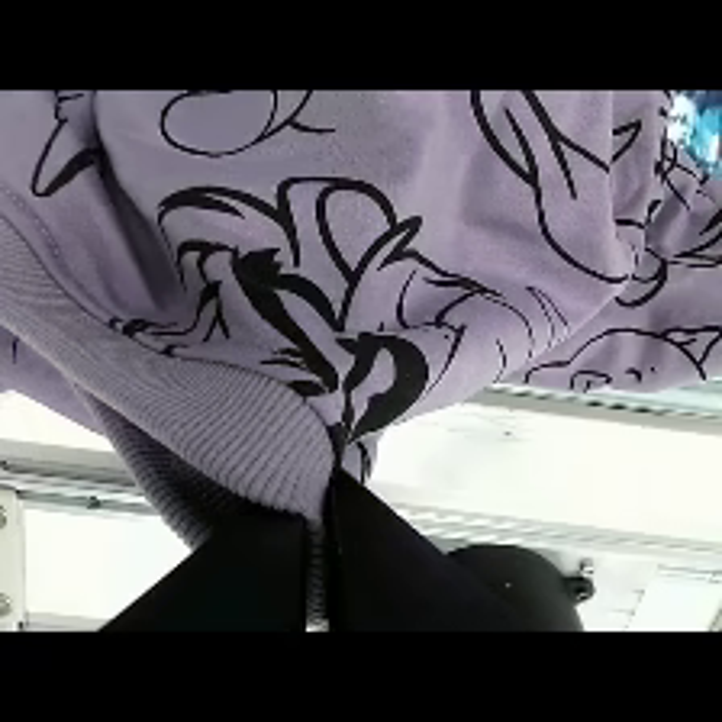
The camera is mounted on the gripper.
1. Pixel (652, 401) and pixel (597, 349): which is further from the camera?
pixel (652, 401)
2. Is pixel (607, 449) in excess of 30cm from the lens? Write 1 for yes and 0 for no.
1
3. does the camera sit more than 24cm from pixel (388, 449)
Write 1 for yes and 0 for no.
1
